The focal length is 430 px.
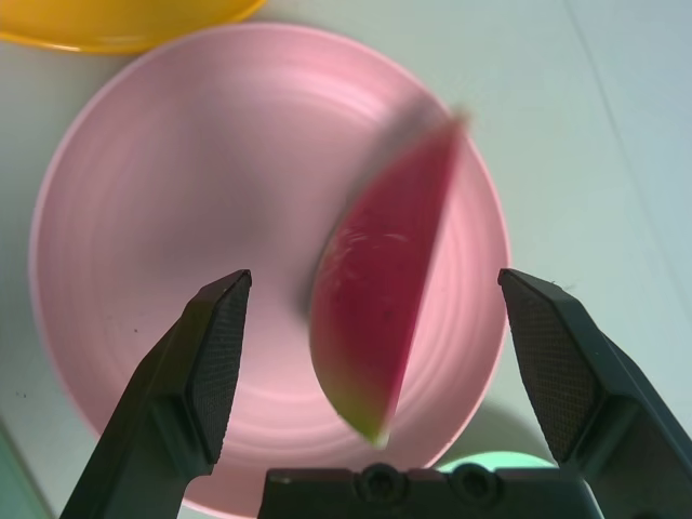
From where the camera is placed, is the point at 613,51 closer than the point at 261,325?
No

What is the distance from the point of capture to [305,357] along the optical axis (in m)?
0.173

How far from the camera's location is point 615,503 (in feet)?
0.244

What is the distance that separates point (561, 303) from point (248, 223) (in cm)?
11.8

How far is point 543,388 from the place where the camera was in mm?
99

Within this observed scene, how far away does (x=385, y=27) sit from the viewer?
0.192 m

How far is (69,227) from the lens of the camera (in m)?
0.152

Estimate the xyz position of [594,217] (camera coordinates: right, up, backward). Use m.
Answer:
(0.145, 0.024, -0.241)

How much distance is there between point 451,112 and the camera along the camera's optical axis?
204 millimetres

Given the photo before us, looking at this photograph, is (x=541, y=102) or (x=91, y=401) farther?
(x=541, y=102)

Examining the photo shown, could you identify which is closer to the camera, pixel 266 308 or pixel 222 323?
pixel 222 323

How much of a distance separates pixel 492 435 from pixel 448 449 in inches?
1.62

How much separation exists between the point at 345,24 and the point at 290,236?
0.097 metres

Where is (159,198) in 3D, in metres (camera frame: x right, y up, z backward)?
(-0.068, 0.023, -0.161)

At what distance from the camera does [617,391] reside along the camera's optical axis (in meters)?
0.074

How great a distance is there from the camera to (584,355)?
8.4cm

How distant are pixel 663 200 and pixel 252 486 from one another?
287 millimetres
